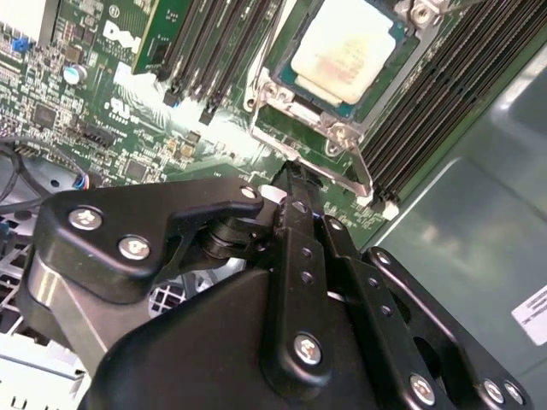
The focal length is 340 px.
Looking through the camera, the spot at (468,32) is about 173 mm away.
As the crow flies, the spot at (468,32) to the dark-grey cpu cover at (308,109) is 91 mm.
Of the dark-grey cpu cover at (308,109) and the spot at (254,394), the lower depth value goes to the spot at (254,394).
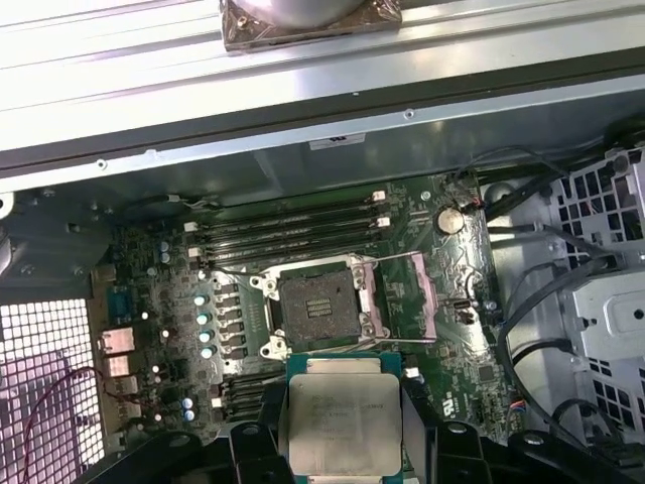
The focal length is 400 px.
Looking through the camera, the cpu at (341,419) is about 153 mm away.
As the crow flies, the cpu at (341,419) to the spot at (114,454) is 222 mm.
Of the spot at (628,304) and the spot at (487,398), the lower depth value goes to the spot at (628,304).
